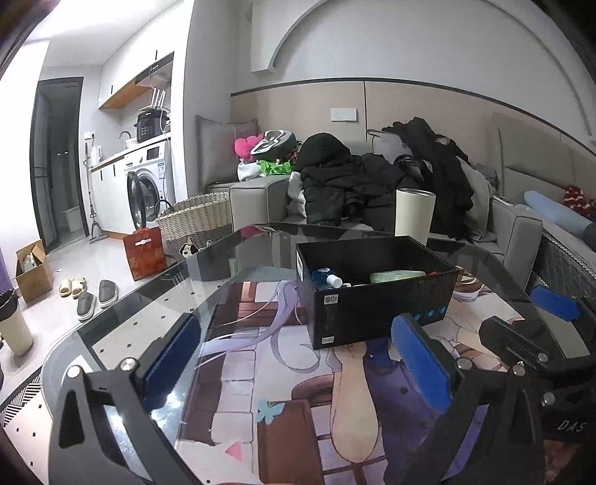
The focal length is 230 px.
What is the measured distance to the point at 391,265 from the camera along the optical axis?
12.64 inches

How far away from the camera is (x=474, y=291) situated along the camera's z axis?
0.28m

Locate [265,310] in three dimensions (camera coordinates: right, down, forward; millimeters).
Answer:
(-40, 78, 280)

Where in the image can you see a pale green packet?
(395, 276)

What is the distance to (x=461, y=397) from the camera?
4.5 cm

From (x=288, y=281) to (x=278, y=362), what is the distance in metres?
0.16

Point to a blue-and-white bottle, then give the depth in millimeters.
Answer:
(328, 278), 269 millimeters

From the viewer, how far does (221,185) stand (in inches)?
52.75

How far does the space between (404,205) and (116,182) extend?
92.14 inches

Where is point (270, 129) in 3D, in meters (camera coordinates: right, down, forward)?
(-0.184, -0.846, 1.477)

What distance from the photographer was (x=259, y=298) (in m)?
0.30

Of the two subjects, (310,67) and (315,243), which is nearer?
(315,243)

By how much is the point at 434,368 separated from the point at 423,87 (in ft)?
5.34

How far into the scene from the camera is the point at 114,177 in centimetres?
160.7

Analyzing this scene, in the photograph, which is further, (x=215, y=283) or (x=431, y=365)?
(x=215, y=283)

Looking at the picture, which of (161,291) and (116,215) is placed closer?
(161,291)

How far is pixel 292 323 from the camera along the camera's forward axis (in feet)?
0.84

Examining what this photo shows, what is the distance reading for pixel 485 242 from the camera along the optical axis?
703 mm

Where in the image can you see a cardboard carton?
(32,270)

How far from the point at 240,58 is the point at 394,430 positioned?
2.13 metres
